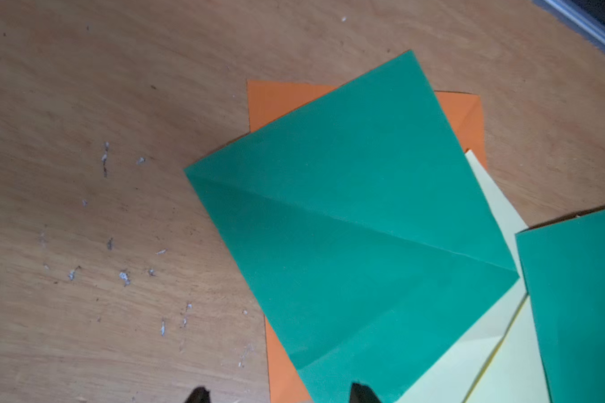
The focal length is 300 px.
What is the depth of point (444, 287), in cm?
22.3
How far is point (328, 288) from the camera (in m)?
0.198
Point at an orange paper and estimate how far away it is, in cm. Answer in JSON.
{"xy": [272, 98], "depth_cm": 19.7}
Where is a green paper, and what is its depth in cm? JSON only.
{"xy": [344, 201], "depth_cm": 20.6}
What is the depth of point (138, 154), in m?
0.172
